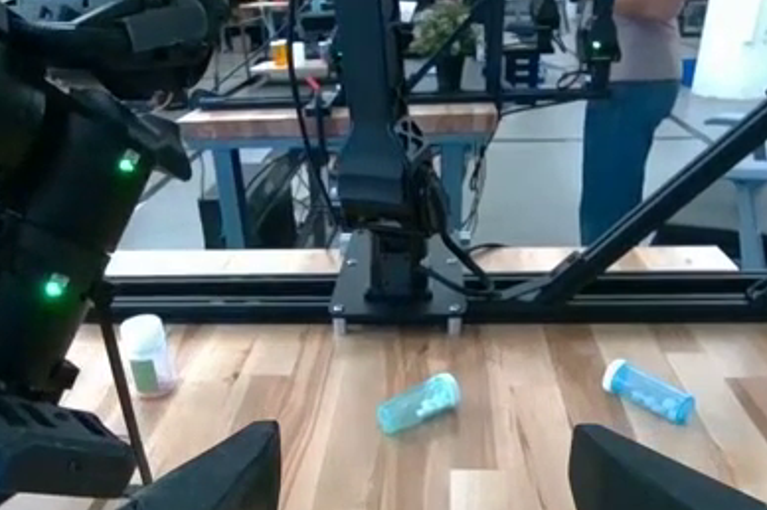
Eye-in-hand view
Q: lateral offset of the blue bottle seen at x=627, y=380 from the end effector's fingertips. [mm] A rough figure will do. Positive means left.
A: -176
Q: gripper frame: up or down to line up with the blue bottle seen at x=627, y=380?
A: down
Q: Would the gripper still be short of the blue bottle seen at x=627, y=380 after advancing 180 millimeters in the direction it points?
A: Yes.
